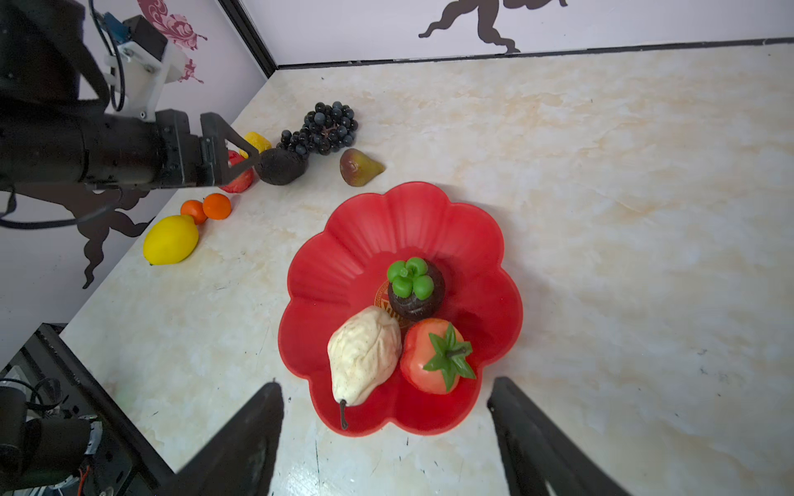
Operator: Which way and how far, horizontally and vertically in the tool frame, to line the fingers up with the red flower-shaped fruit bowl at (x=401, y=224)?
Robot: 0.016 meters right and 0.057 meters down
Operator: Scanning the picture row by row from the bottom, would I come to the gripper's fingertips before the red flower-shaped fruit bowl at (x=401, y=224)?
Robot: yes
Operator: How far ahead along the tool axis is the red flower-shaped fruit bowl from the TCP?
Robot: 0.268 meters
